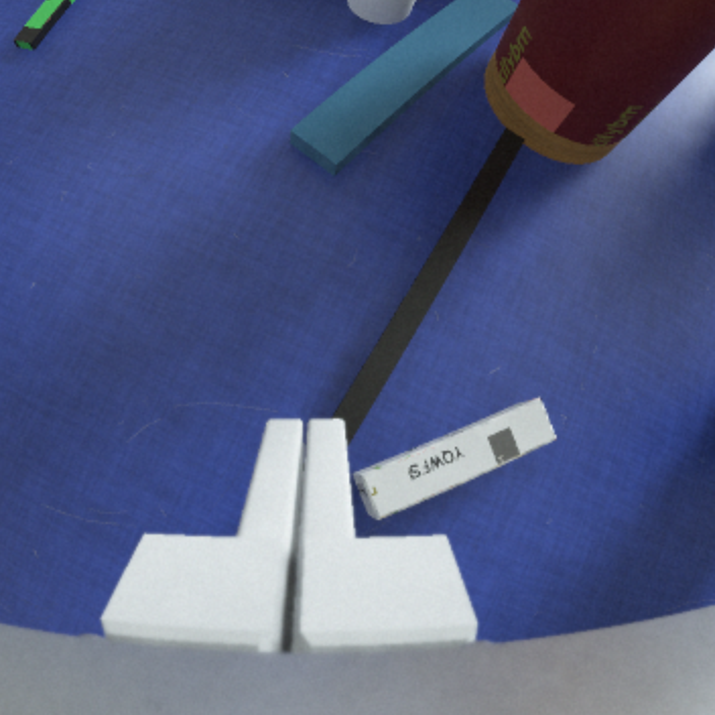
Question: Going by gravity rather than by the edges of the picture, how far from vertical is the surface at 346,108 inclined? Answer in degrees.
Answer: 90

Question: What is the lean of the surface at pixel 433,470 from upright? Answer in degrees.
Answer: 90

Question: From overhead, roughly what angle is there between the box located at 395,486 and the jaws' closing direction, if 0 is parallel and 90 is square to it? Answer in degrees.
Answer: 21

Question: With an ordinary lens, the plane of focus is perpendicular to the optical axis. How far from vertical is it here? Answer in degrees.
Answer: 77

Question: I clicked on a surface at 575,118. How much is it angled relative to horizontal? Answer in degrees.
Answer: 90

